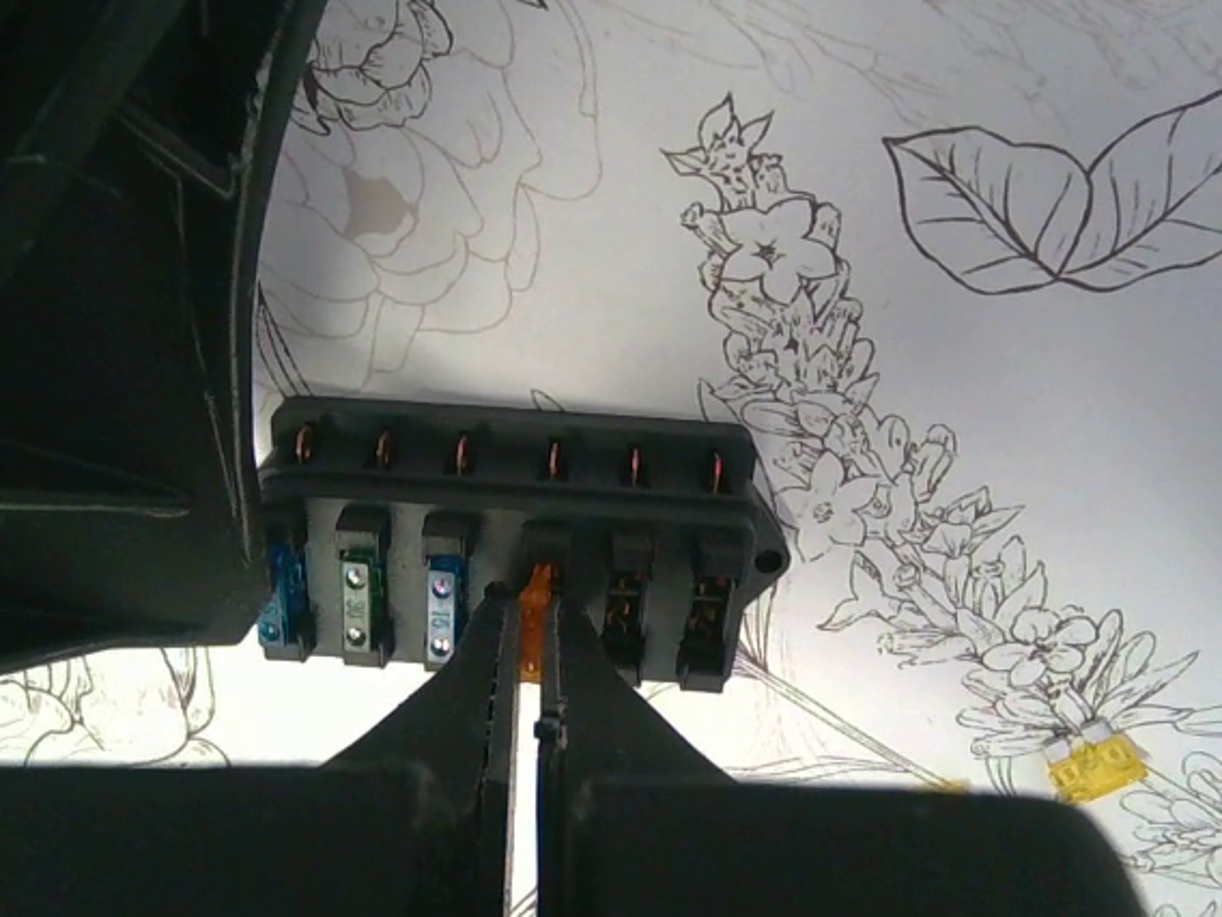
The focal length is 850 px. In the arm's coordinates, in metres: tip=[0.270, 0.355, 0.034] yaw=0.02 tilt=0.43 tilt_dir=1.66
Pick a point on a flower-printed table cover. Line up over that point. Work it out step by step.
Flower-printed table cover: pixel (900, 231)
Spot straight below the gripper: (519, 531)
Offset right in the picture ~ 0.068 m
Offset up in the picture ~ 0.062 m
Picture right, in the arm's axes = (cos(yaw), sin(yaw)) = (cos(0.02), sin(0.02)) = (1.000, 0.020)
Picture up, in the arm's axes = (-sin(yaw), cos(yaw)) = (-0.020, 1.000)
Move = offset right * picture right + offset up * picture up = 0.068 * (1.000, 0.020) + 0.062 * (-0.020, 1.000) = (0.067, 0.063) m
Target = tip + move = (0.270, 0.355) + (0.067, 0.063) = (0.337, 0.418) m
Distance to move = sqrt(0.067**2 + 0.063**2) = 0.092 m
Already lined up (within 0.02 m)? 0.092 >= 0.02, so no
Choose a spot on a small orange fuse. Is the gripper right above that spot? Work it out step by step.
Small orange fuse: pixel (536, 597)
Spot straight below the gripper: (519, 531)
Offset right in the picture ~ 0.005 m
Offset up in the picture ~ 0.008 m (measured parallel to the ground, though from here the point appears below the landing spot)
Picture right, in the arm's axes = (cos(yaw), sin(yaw)) = (cos(0.02), sin(0.02)) = (1.000, 0.020)
Picture up, in the arm's axes = (-sin(yaw), cos(yaw)) = (-0.020, 1.000)
Move = offset right * picture right + offset up * picture up = 0.005 * (1.000, 0.020) + 0.008 * (-0.020, 1.000) = (0.005, 0.008) m
Target = tip + move = (0.270, 0.355) + (0.005, 0.008) = (0.275, 0.363) m
Distance to move = sqrt(0.005**2 + 0.008**2) = 0.009 m
Lined up (within 0.02 m)? 0.009 < 0.02, so yes
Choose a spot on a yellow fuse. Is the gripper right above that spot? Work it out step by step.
Yellow fuse: pixel (1104, 767)
Spot straight below the gripper: (519, 531)
Offset right in the picture ~ 0.136 m
Offset up in the picture ~ -0.057 m
Picture right, in the arm's axes = (cos(yaw), sin(yaw)) = (cos(0.02), sin(0.02)) = (1.000, 0.020)
Picture up, in the arm's axes = (-sin(yaw), cos(yaw)) = (-0.020, 1.000)
Move = offset right * picture right + offset up * picture up = 0.136 * (1.000, 0.020) + (-0.057) * (-0.020, 1.000) = (0.137, -0.054) m
Target = tip + move = (0.270, 0.355) + (0.137, -0.054) = (0.407, 0.301) m
Distance to move = sqrt(0.137**2 + (-0.054)**2) = 0.147 m
Lined up (within 0.02 m)? 0.147 >= 0.02, so no
